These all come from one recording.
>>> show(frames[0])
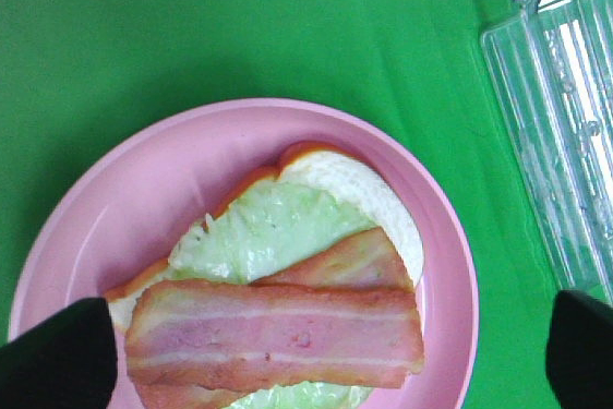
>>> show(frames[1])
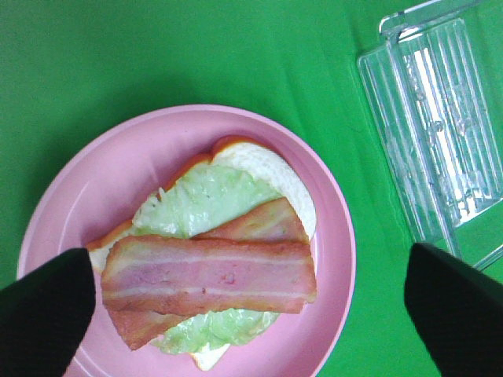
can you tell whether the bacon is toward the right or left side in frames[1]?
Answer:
left
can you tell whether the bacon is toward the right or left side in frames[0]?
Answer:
left
